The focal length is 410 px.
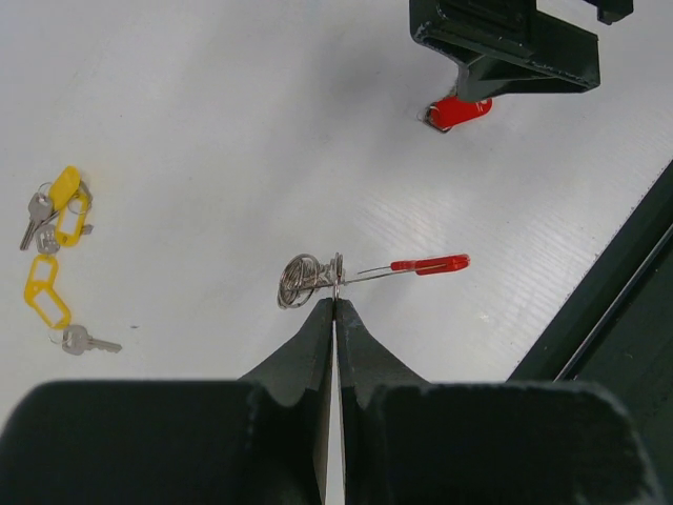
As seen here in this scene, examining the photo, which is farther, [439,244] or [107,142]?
[107,142]

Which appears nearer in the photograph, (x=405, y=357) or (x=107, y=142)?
(x=405, y=357)

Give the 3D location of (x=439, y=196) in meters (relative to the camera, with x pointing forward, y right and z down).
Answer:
(0.326, 0.079, -0.050)

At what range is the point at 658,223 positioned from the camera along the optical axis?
1.029ft

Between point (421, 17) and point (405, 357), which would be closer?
point (421, 17)

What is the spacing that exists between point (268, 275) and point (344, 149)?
0.118 metres

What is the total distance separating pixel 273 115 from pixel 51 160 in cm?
20.1

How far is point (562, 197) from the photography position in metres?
0.317

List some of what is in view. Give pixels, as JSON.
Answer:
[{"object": "keyring", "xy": [421, 265]}]

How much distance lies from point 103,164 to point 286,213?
166 millimetres

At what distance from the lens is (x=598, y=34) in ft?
1.030

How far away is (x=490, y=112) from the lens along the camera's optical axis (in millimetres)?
322

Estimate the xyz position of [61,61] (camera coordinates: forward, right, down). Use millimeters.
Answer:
(354, -241, -171)

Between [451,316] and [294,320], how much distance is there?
0.411 feet

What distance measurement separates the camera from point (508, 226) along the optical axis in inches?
12.64

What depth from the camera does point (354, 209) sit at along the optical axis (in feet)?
1.089

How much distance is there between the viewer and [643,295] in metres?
0.311

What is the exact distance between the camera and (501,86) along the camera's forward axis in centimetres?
22.0
